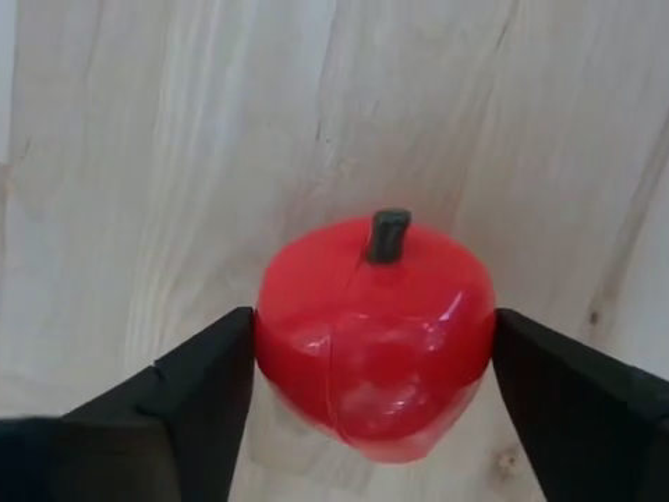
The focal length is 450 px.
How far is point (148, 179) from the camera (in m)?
0.14
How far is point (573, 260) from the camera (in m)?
0.13
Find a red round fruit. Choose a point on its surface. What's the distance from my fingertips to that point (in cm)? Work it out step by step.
Where the fingertips would meet: pixel (382, 334), depth: about 11.0 cm
Red round fruit: pixel (371, 347), depth: about 8.6 cm
Ahead = object depth - fingertip depth = 8.6 - 11.0 = -2.4 cm
Right of the fingertips: about -0.4 cm
Down from the fingertips: about -0.1 cm
Total distance = sqrt(ahead^2 + right^2 + down^2) = sqrt((-2.4)^2 + (-0.4)^2 + (-0.1)^2) = 2.4 cm
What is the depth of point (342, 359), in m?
0.09
